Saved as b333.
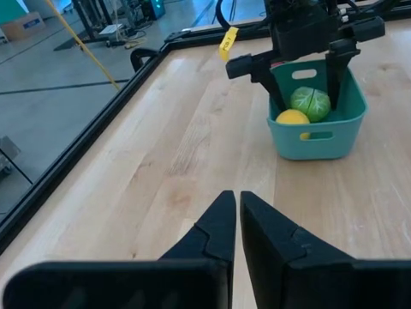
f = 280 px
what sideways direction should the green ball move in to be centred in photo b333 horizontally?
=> left
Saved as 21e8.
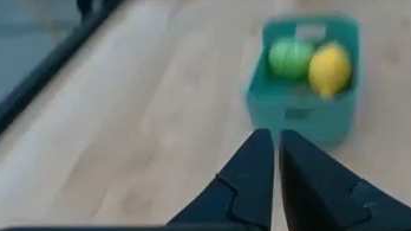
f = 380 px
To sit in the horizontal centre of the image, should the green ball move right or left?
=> left
